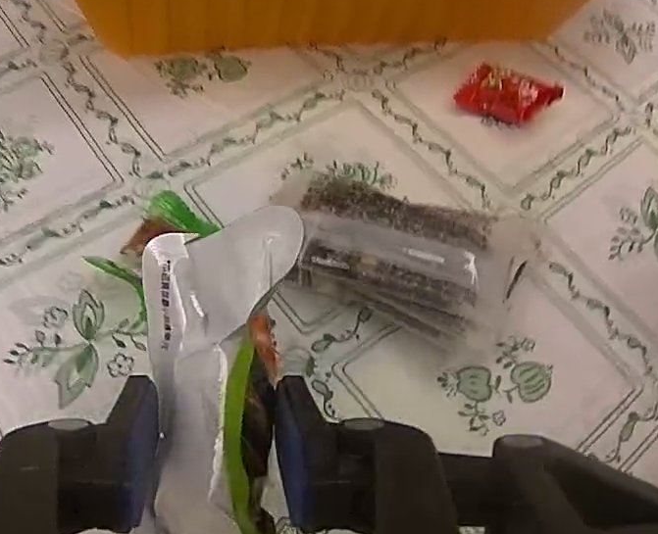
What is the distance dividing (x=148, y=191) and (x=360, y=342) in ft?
0.315

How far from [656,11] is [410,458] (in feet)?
1.208

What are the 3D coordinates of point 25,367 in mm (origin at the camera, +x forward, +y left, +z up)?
(220, 97, -34)

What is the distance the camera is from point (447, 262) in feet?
0.739

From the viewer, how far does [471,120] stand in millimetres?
303

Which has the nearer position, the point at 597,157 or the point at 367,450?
the point at 367,450

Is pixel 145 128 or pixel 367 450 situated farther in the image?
pixel 145 128

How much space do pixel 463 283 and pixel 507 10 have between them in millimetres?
152

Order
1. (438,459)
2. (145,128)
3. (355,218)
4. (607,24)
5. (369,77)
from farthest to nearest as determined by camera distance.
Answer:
(607,24)
(369,77)
(145,128)
(355,218)
(438,459)

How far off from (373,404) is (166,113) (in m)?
0.144

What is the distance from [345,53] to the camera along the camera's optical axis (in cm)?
31.5

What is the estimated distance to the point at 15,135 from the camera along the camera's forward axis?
270mm

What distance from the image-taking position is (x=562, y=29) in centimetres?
34.9

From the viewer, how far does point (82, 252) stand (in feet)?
0.808

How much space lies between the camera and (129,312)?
236 mm

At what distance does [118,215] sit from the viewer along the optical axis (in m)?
0.257

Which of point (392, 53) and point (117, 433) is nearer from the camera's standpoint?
point (117, 433)

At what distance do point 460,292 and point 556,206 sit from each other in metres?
0.086

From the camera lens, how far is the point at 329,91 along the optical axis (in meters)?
0.301

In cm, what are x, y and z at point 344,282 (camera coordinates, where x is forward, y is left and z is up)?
(23.1, -0.5, -0.5)

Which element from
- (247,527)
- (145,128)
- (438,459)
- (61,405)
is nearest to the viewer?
(438,459)

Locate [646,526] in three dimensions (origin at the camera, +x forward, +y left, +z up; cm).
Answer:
(7.5, -3.7, -3.0)

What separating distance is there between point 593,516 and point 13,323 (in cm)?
19.9
